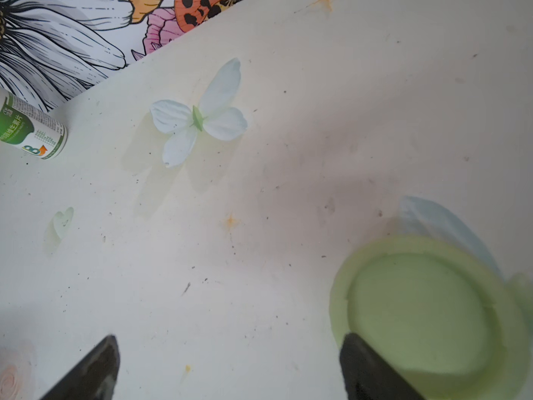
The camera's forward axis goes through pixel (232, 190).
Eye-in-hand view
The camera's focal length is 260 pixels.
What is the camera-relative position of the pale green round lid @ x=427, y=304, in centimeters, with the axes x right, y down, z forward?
(10.3, 5.0, 13.2)
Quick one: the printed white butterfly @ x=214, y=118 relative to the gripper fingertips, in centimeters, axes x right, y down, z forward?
(-1.4, -12.2, 14.2)
